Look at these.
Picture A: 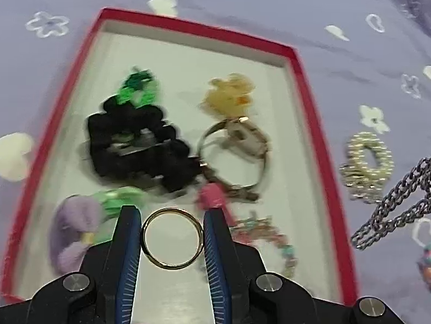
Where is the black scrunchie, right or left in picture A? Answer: left
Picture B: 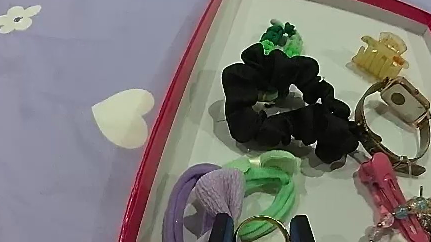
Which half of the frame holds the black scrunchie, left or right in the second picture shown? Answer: right
